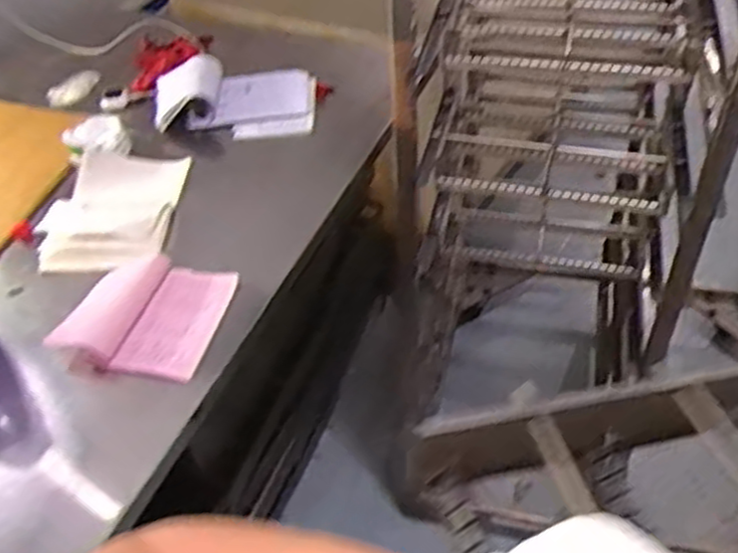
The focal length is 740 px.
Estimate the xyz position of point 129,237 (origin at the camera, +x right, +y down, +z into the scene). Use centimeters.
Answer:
(-34.7, -5.7, 107.7)

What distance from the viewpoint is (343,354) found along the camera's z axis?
188.6 cm

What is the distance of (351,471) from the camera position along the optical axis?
5.763 feet

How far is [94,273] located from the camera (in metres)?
1.065

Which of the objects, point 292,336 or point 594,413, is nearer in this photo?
point 594,413

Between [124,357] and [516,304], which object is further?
[516,304]

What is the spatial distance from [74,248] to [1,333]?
0.153 meters

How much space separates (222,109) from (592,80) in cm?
68.6

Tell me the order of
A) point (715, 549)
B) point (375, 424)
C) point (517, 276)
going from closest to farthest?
point (715, 549) < point (375, 424) < point (517, 276)

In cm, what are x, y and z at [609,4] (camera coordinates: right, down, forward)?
(35.3, -40.0, 109.2)

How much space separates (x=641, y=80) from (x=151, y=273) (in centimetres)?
97.0

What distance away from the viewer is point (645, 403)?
408 mm

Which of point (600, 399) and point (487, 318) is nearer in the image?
point (600, 399)

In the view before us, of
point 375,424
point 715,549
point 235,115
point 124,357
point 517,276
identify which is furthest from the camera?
point 517,276

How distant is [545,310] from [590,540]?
5.631ft

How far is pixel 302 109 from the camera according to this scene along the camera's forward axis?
1273mm

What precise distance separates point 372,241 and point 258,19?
807 millimetres

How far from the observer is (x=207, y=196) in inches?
50.66

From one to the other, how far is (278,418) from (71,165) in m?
0.609

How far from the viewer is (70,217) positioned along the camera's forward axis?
110.4 centimetres

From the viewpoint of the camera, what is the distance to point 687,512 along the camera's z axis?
146.9cm

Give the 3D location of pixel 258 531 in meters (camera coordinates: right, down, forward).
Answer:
(-0.058, 0.133, 0.387)

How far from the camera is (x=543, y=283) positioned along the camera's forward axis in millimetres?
1975
